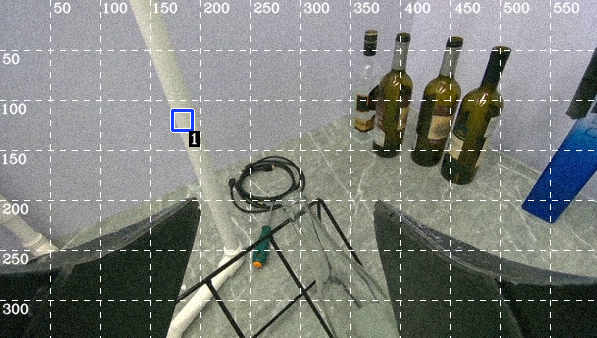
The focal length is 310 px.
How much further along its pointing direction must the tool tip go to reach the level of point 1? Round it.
Something like 20 centimetres.

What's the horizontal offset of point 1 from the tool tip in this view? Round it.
Probably 13 centimetres left.

